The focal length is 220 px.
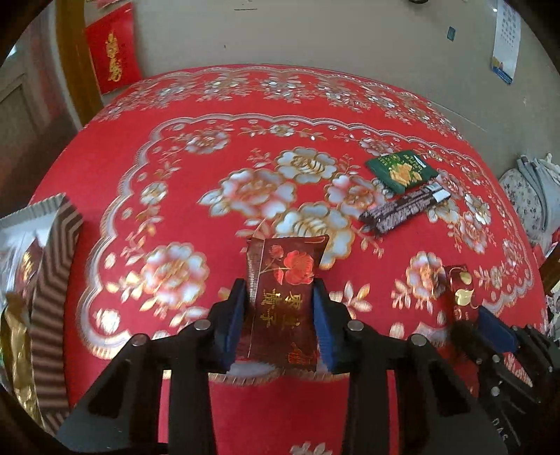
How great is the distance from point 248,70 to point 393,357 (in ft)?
1.680

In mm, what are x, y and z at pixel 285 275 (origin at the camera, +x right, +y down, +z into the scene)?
(4, 23, 110)

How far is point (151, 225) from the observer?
5.85 inches

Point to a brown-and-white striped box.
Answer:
[52,280]

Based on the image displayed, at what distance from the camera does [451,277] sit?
0.125 meters

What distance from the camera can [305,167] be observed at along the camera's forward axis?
0.643 ft

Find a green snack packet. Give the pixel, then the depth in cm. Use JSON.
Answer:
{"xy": [401, 172], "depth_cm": 19.5}

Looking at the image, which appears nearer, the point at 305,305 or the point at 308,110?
the point at 305,305

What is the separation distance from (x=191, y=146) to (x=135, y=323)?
17.9cm

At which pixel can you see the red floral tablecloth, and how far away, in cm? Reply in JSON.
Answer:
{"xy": [174, 182], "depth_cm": 17.4}

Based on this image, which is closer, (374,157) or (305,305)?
(305,305)

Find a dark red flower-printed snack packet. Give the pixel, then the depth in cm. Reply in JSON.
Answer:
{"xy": [285, 280], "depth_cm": 10.9}

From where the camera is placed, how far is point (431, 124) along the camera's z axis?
0.323 meters

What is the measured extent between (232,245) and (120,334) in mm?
103

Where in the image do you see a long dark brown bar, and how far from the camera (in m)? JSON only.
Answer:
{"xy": [402, 209], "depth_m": 0.165}

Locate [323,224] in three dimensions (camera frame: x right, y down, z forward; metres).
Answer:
(0.035, -0.005, 0.161)

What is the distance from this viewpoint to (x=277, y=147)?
20.9 cm

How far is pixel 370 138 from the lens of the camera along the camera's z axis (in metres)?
0.242

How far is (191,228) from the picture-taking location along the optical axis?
15.0 centimetres

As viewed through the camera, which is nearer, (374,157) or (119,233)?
(119,233)

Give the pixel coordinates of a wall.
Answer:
(315, 35)

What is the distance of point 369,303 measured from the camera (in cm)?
13.0

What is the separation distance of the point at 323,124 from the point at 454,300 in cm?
24.4
